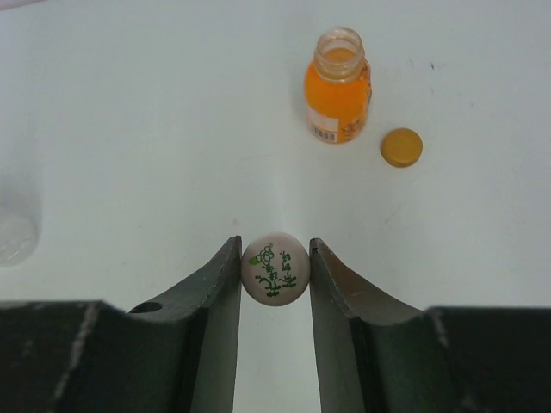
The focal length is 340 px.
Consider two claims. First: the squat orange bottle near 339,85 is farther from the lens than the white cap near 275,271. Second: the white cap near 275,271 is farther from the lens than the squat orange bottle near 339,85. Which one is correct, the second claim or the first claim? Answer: the first claim
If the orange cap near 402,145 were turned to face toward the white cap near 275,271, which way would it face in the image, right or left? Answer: left
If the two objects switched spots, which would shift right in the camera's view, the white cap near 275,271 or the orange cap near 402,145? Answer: the white cap
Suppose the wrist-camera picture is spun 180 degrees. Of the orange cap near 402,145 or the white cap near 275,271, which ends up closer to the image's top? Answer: the white cap
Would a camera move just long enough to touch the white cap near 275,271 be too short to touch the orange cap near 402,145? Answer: yes
